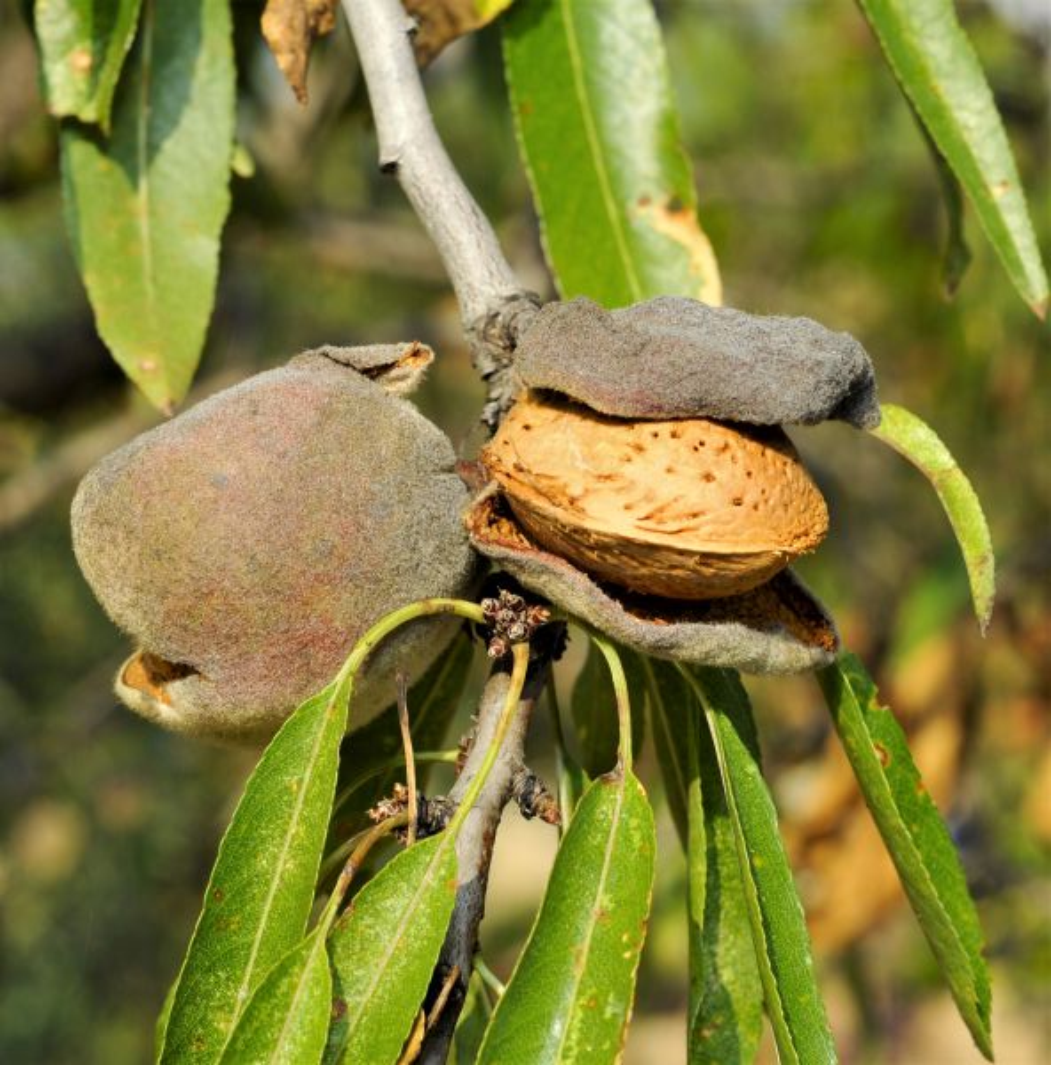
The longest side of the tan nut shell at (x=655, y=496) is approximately 1.3 in.
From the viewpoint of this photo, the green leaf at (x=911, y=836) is 8.6 in away.
